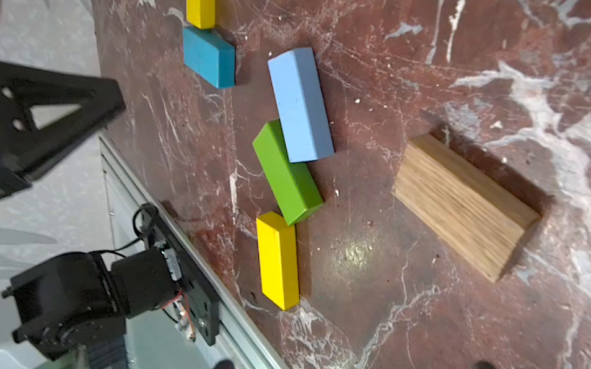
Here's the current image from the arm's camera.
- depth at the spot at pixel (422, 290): 21.9 cm.
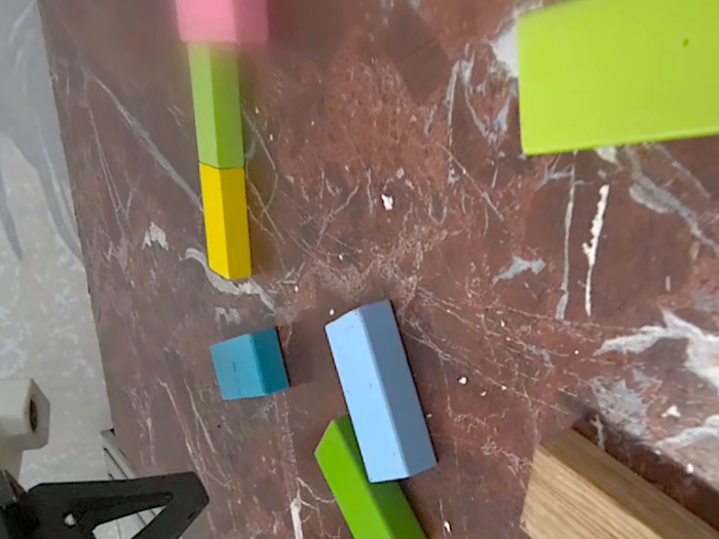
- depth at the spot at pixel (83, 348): 74.5 cm.
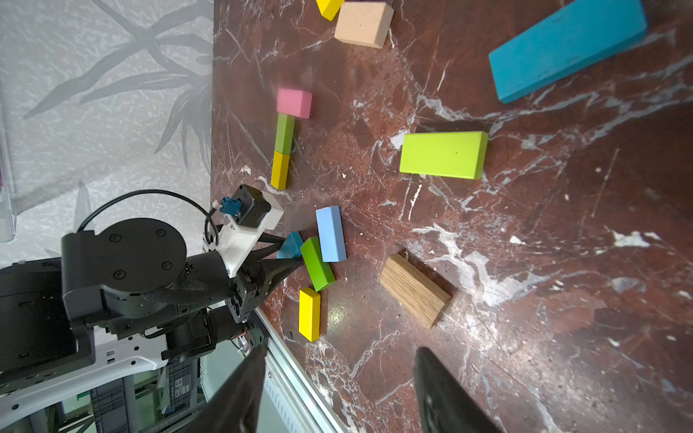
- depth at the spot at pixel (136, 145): 56.6 cm.
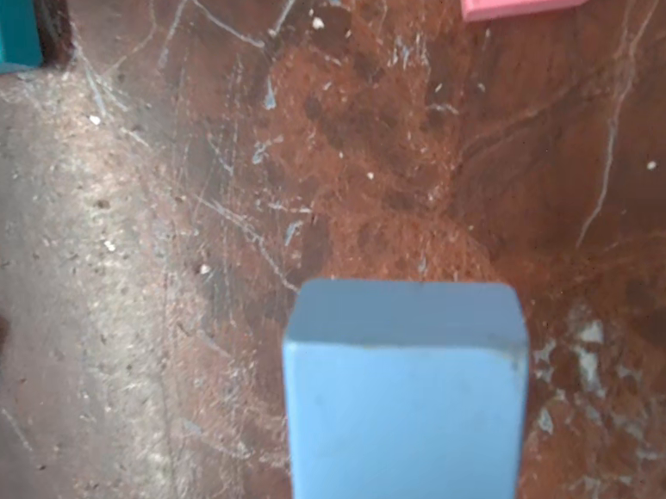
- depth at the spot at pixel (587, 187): 13.9 cm.
